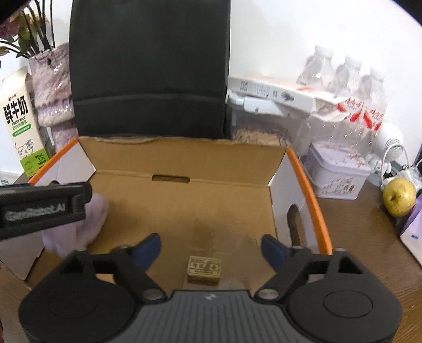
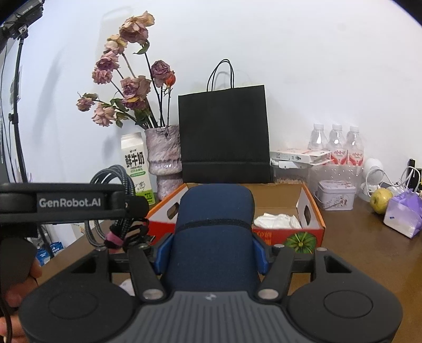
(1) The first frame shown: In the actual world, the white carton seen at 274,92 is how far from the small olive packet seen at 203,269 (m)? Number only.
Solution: 0.211
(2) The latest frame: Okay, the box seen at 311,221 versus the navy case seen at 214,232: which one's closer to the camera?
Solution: navy case
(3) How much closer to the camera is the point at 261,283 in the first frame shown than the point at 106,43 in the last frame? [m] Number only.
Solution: 0.199
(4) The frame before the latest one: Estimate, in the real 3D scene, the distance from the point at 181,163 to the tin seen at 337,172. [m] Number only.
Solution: 0.226
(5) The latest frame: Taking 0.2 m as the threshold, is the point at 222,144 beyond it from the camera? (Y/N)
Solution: Y.
